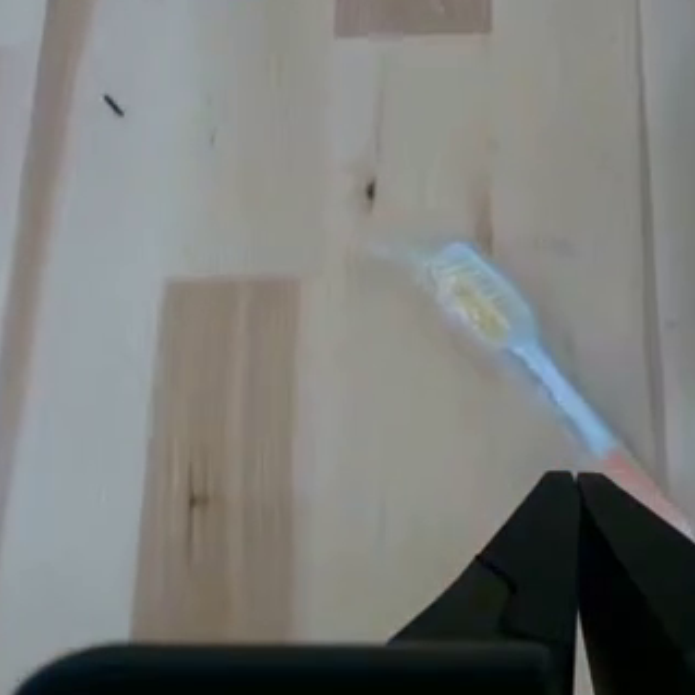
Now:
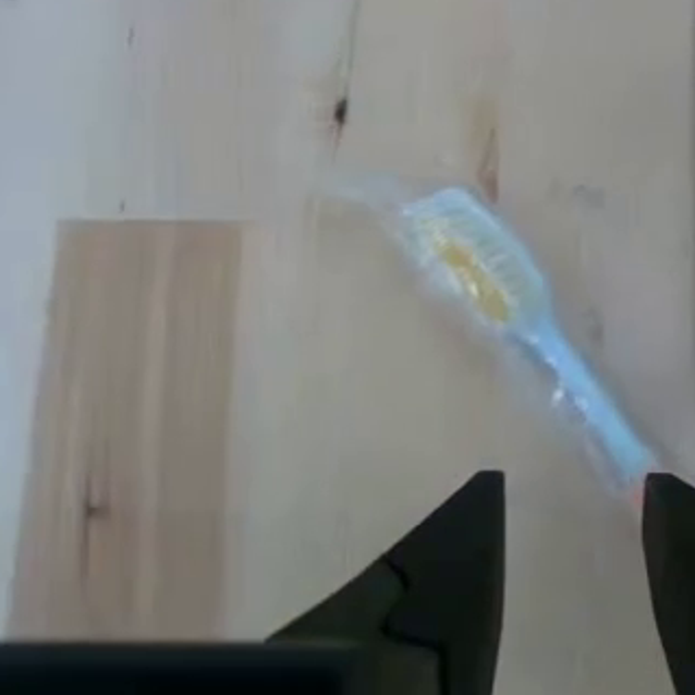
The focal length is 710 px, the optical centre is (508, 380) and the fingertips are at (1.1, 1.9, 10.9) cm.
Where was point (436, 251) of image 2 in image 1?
[449, 291]
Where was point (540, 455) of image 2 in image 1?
[532, 443]
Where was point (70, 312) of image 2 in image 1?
[173, 348]
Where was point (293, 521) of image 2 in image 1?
[347, 504]
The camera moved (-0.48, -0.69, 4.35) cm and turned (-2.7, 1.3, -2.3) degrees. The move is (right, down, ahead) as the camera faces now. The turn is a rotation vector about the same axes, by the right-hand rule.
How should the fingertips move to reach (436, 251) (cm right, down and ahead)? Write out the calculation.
In image 1: (449, 291)
Lens distortion: small
Corrected for the turn = (449, 291) rotated by (2.7, -1.3, 2.3) degrees = (437, 254)
Shift in y = 254 - 251 = 3 px, too small to triangulate
Depth by eye ≈ 14.5 cm
Right of the camera = (x - centre x) × depth / focal length = (436 - 508) × 14.5 / 710 = -1.5 cm
Down from the camera = (y - centre y) × depth / focal length = (251 - 380) × 14.5 / 710 = -2.6 cm
Offset = (right, down, depth) - fingertips = (-1.5, -2.6, 14.5) - (1.1, 1.9, 10.9) = (-2.6, -4.5, 3.6) cm
Is that point where the fingertips would close? no
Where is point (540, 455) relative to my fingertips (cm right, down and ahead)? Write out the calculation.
In image 1: (532, 443)
Lens distortion: small
Corrected for the turn = (532, 443) rotated by (2.7, -1.3, 2.3) degrees = (514, 410)
Shift in y = 410 - 455 = -45 px
Pixels from centre = 410 - 380 = 30 px
Depth = (focal length × move down - pixels from centre × move ahead) / shift = (710 × (-0.69) - 30 × 4.35) / (-45) = (-489.9 - 130.5) / (-45) = -620.4 / (-45) = 13.8 cm
Right of the camera = (x - centre x) × depth / focal length = (540 - 508) × 13.8 / 710 = 0.6 cm
Down from the camera = (y - centre y) × depth / focal length = (455 - 380) × 13.8 / 710 = 1.5 cm
Offset = (right, down, depth) - fingertips = (0.6, 1.5, 13.8) - (1.1, 1.9, 10.9) = (-0.5, -0.4, 2.9) cm
Is that point where the fingertips would close? no
